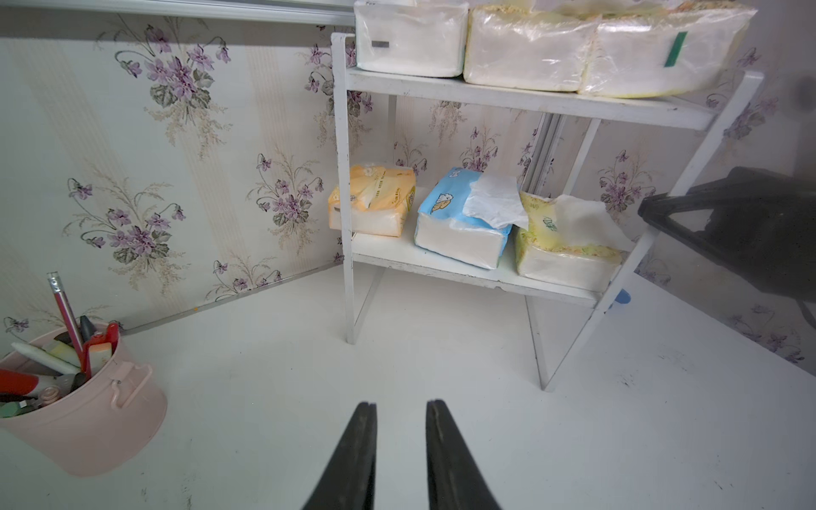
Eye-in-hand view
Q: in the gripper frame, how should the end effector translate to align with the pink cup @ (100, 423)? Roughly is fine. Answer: left: 29 cm, down: 17 cm
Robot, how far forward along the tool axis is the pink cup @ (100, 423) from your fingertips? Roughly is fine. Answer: about 11 cm
